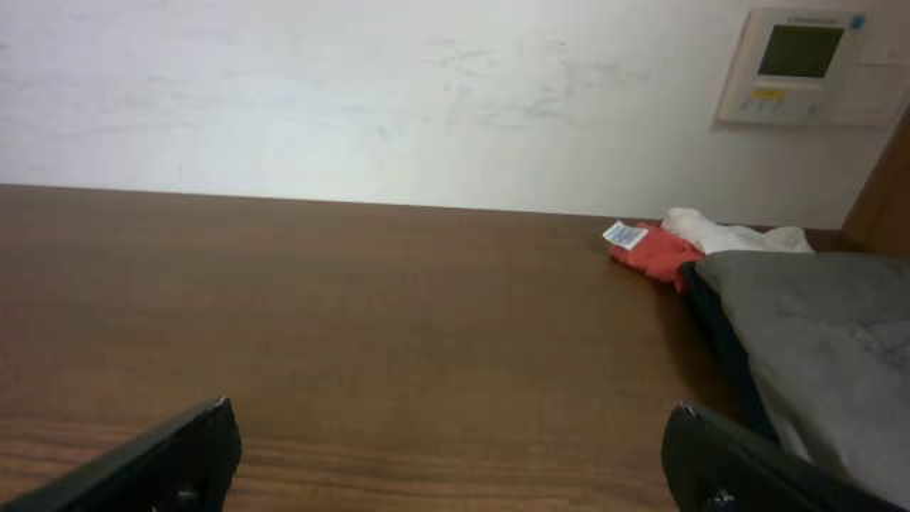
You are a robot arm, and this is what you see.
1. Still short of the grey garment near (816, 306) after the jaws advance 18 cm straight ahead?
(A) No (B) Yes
B
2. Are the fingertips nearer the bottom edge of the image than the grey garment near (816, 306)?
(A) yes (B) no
A
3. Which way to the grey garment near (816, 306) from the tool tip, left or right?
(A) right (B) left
A
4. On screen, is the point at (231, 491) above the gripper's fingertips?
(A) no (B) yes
A
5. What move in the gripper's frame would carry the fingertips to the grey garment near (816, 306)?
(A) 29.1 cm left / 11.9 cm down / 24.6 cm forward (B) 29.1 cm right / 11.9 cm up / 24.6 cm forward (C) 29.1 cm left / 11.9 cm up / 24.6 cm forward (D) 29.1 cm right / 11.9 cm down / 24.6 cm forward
D
